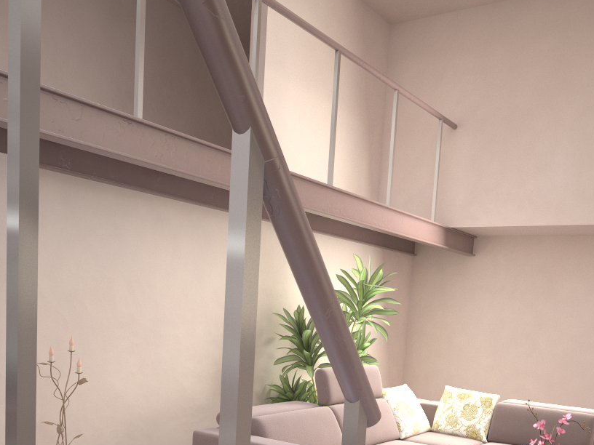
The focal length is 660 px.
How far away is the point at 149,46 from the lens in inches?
276

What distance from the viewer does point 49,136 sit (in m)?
3.12

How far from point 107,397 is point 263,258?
1.78 meters

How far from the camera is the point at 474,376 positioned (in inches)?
269

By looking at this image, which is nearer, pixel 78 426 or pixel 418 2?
pixel 78 426

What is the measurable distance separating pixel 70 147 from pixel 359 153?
3352 mm

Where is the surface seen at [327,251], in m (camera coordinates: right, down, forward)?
(0.27, 0.27, 6.13)

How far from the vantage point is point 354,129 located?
6719mm

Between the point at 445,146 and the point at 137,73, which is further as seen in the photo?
the point at 445,146

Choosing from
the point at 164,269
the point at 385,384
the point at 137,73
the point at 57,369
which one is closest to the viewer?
the point at 137,73

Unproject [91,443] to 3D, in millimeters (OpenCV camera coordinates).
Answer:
(-1292, 1358, 3979)

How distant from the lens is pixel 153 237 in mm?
4499

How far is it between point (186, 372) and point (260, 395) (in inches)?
34.6

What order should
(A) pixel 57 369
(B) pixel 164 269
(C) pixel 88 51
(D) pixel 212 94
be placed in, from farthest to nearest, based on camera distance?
(D) pixel 212 94 → (C) pixel 88 51 → (B) pixel 164 269 → (A) pixel 57 369

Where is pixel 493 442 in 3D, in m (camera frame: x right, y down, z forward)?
(1.57, 1.72, 4.97)

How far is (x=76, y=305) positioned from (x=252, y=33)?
282 cm

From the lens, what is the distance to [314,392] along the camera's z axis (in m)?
5.26

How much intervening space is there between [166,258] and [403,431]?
7.23ft

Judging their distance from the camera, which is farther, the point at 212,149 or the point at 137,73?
the point at 212,149

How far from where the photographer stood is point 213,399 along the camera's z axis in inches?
191

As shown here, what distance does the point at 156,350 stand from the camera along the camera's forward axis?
4453 mm

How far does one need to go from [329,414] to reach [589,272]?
3.41 meters

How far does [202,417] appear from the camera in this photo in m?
4.76
